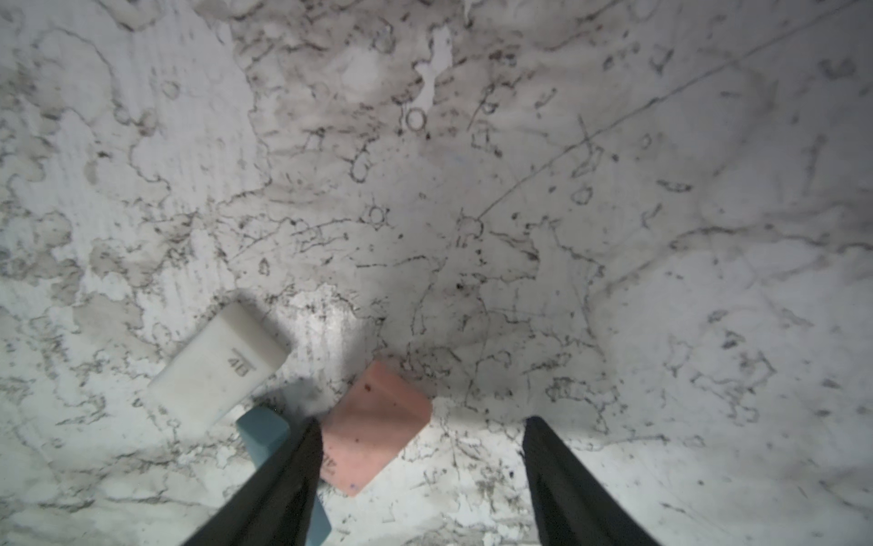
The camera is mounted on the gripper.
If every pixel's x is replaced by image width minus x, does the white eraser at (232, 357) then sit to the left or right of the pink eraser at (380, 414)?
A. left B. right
B
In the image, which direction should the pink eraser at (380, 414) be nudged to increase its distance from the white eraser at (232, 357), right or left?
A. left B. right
B
